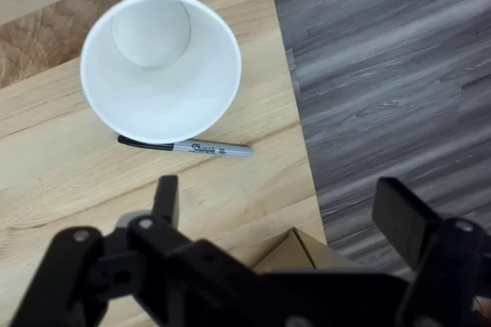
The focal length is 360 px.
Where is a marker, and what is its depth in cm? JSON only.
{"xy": [228, 151], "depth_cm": 36.4}
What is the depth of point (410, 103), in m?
1.528
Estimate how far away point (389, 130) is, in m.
1.587
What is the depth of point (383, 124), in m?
1.562
